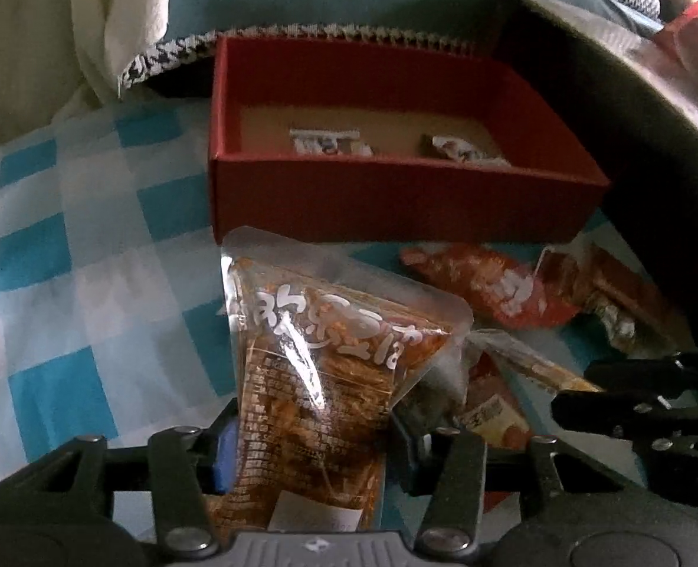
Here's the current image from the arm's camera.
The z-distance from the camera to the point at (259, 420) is 119 millimeters.
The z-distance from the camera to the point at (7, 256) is 216 millimeters.
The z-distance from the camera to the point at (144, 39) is 240 millimeters.
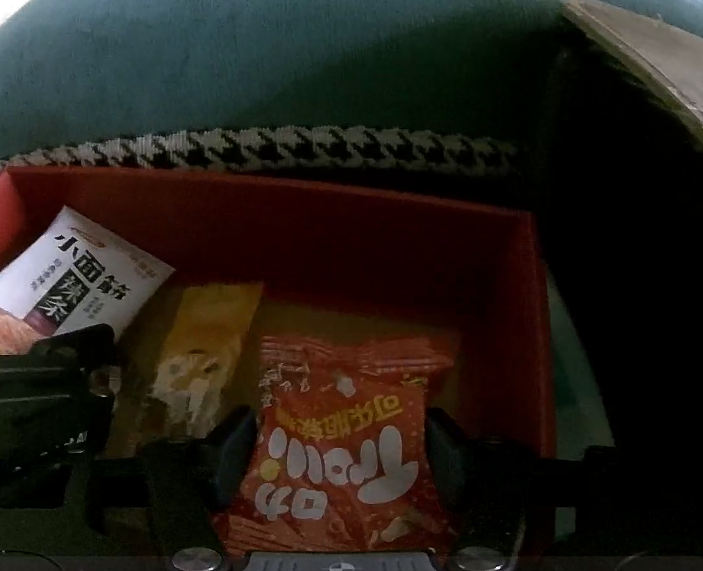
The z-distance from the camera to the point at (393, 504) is 121 millimeters.
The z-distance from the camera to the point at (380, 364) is 141 millimeters.
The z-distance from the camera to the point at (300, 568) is 54 millimeters.
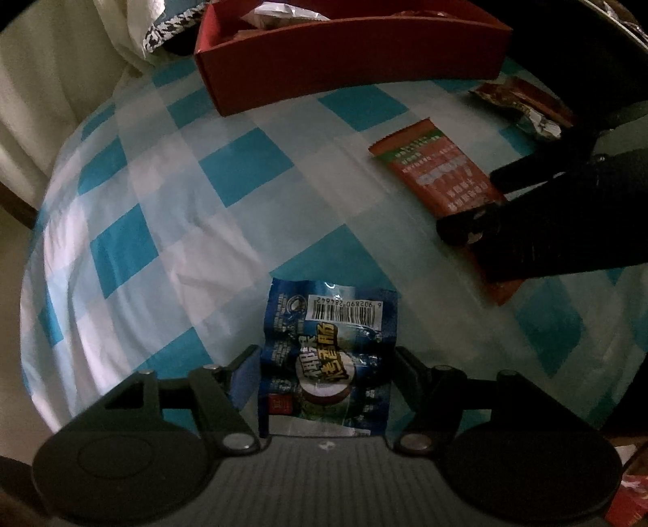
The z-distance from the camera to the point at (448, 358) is 158 millimeters.
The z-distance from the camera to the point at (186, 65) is 263 millimeters.
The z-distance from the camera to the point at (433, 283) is 173 millimeters.
